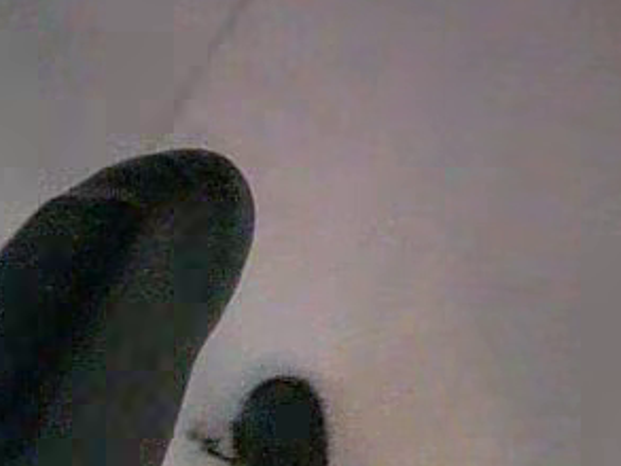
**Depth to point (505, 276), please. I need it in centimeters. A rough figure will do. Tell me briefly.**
Along the camera's viewing axis, point (505, 276) is 64cm out.

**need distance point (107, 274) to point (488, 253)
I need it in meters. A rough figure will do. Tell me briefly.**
The straight-line distance between point (107, 274) and point (488, 253) is 0.59m.

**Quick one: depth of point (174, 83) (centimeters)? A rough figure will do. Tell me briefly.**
Point (174, 83) sits 68cm from the camera.

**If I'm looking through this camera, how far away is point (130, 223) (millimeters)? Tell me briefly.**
The distance between the lens and point (130, 223) is 78mm.

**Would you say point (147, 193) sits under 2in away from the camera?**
Nope

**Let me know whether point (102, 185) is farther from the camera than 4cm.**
Yep

